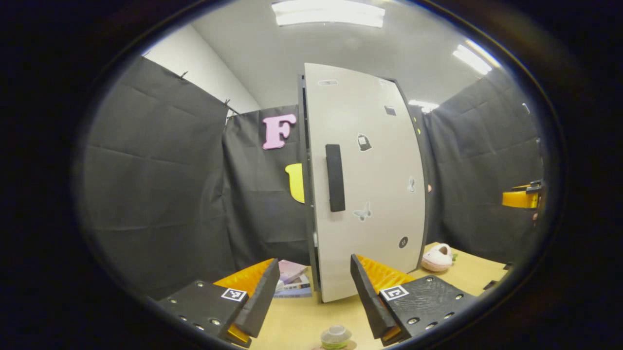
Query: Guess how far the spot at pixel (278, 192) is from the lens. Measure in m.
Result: ~1.102 meters.
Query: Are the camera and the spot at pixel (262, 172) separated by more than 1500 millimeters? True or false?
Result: False.
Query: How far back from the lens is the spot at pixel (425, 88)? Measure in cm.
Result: ~164.8 centimeters.
